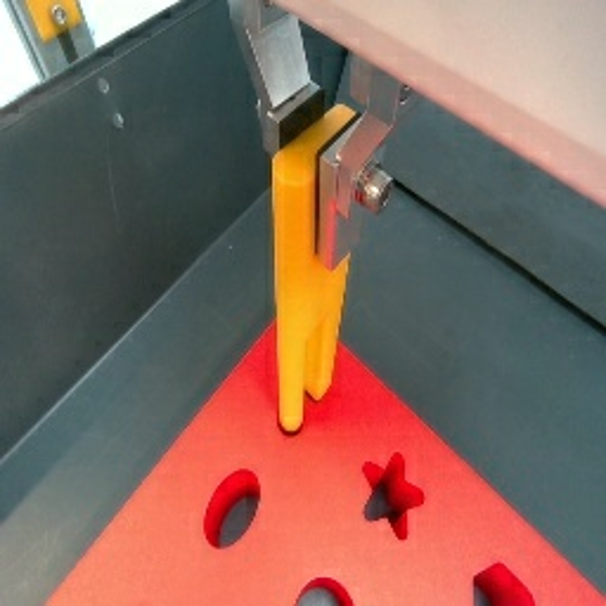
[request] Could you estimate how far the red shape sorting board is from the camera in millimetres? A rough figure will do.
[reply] 209
